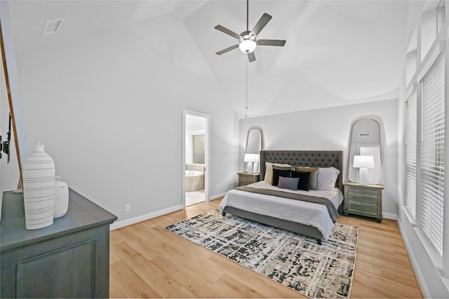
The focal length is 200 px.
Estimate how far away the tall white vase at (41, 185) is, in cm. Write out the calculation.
Endpoints: (38, 142), (42, 228)
Physical size: about 37.9 cm
Size in the image = sqrt((42 - 38)^2 + (228 - 142)^2) = 86 px
Distance from the camera = focal length * physical size / size in the image = 200 * 37.9 / 86 = 88.1 cm
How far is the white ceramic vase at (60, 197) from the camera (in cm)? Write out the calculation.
Endpoints: (58, 176), (57, 218)
Physical size: about 22.3 cm
Size in the image = sqrt((58 - 57)^2 + (218 - 176)^2) = 42 px
Distance from the camera = focal length * physical size / size in the image = 200 * 22.3 / 42 = 106.2 cm
